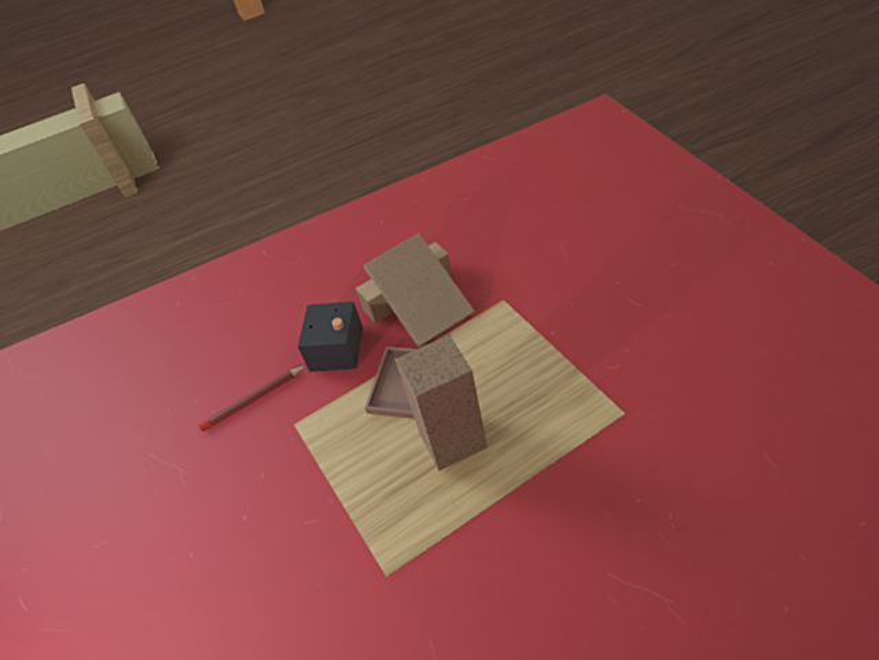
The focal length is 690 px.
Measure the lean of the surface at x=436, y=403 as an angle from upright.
approximately 0°
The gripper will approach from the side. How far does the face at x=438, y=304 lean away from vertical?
approximately 61°
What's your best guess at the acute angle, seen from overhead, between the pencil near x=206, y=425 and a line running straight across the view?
approximately 34°
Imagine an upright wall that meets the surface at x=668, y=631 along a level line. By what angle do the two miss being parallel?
approximately 90°
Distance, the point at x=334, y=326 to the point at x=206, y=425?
approximately 7.6 inches
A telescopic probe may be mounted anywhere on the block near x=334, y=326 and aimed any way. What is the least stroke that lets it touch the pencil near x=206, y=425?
approximately 0.3 inches
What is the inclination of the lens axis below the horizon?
approximately 48°
